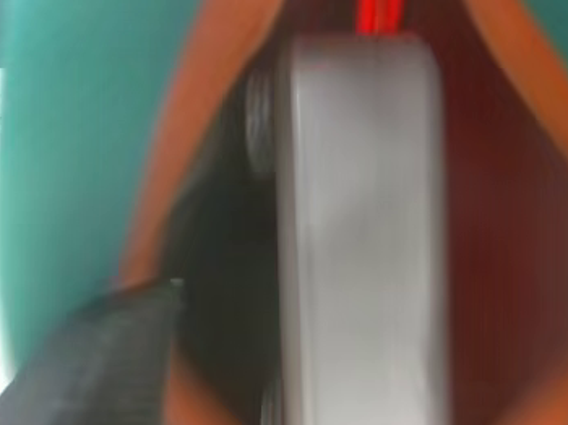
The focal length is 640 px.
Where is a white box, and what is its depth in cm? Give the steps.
Location: (359, 265)
Opposite edges: (279, 282), (444, 278)
Apparent size = √((444 − 279)² + (282 − 278)²) = 165 px
Real size ≈ 2.5 cm
Depth = focal length × real size / apparent size = 640 × 2.5 / 165 = 9.7 cm
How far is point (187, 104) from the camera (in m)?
0.087
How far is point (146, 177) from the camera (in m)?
0.088
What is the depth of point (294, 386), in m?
0.102
